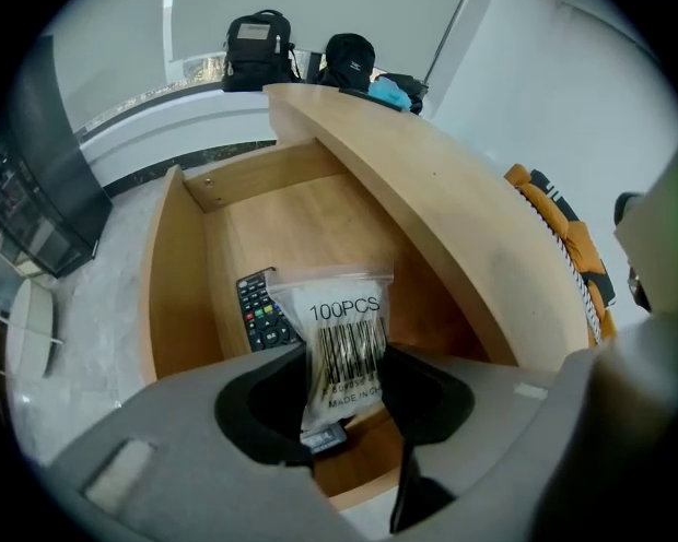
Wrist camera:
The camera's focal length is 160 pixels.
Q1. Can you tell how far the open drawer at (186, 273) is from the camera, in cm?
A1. 13.1 cm or so.

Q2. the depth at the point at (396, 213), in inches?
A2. It's about 3.9 in away.

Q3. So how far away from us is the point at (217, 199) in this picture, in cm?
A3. Maybe 19.9 cm.

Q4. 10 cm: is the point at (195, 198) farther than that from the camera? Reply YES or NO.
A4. YES.

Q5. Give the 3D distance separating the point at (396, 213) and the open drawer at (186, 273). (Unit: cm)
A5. I'd say 19.7 cm.

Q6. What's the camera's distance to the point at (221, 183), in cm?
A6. Around 18.3 cm.

